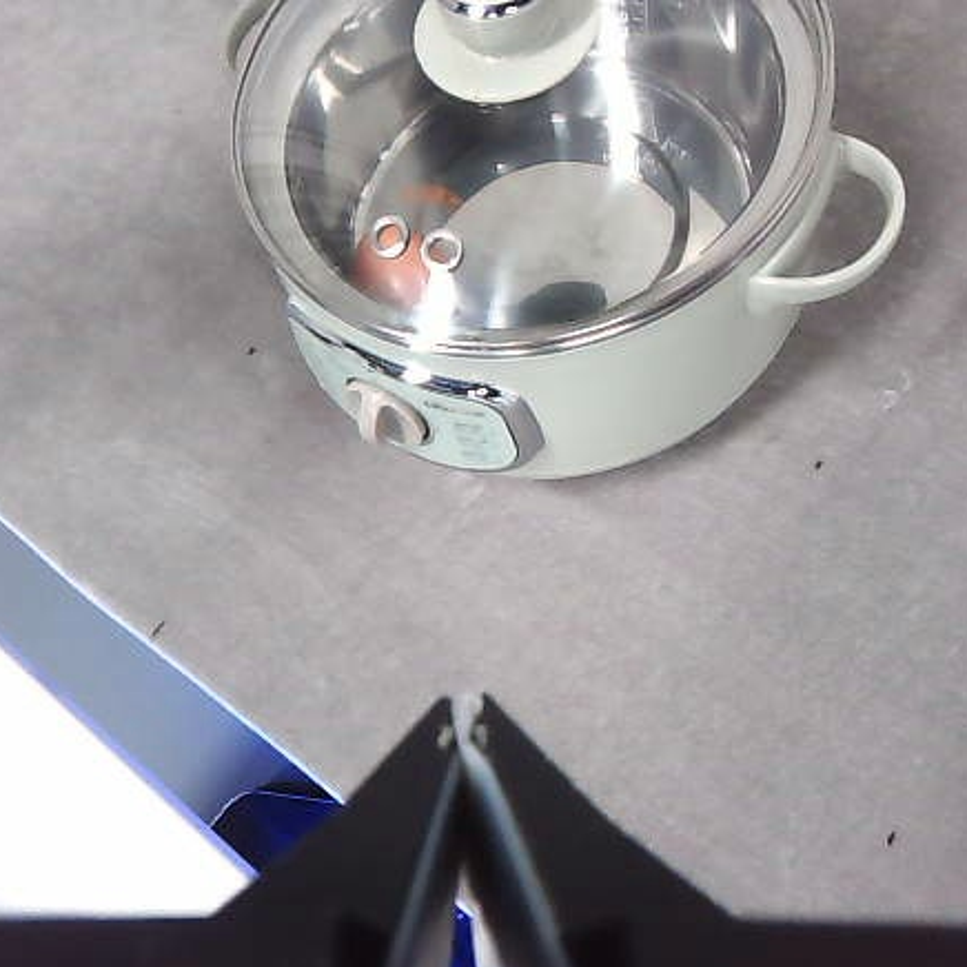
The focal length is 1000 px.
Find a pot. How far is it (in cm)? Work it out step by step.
Location: (626, 409)
Edge pixels: (260, 239), (897, 239)
Span in the image = 897 − 260 = 637 px
Physical span ≈ 24.4 cm
Distance from the camera = focal length × physical span / span in the image = 1000 × 24.4 / 637 = 38.3 cm
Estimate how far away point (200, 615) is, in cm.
49.8
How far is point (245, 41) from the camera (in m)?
0.450
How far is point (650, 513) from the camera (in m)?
0.475
